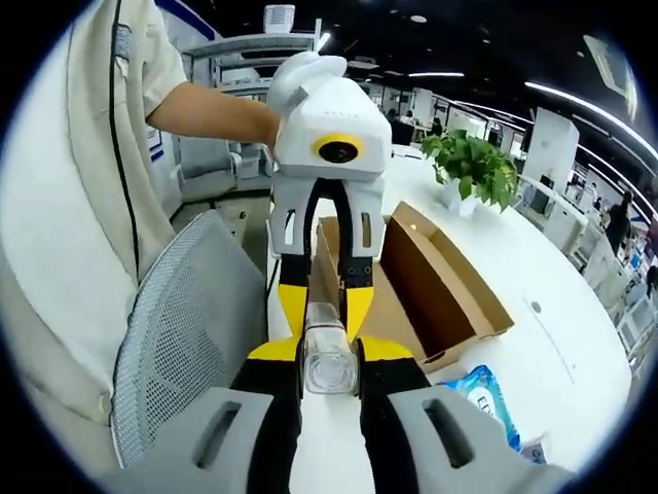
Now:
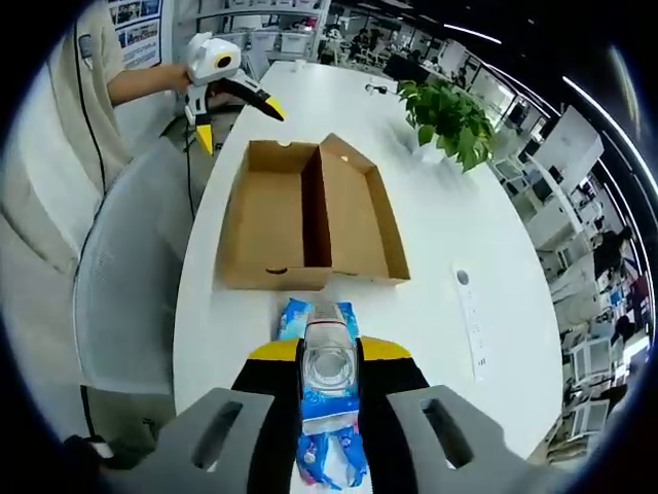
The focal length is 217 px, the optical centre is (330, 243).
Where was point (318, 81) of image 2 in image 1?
hidden
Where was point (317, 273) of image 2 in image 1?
[465, 347]
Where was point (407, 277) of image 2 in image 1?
[512, 324]
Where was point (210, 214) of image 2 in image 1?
hidden
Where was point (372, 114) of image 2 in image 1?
[397, 180]
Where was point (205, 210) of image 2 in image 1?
[276, 307]
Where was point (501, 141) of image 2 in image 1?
hidden
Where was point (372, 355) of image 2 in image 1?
on the gripper
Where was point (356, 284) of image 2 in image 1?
[471, 348]
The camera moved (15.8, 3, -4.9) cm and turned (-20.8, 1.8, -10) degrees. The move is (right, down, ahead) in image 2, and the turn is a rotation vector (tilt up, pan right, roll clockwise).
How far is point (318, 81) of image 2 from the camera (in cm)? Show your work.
Match in image 1: hidden, so can't triangulate
Estimated depth ≈ 93.9 cm
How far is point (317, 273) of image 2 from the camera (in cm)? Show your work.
Match in image 1: (465, 347)
Lens distortion: too large to triangulate
Estimated depth ≈ 29.3 cm
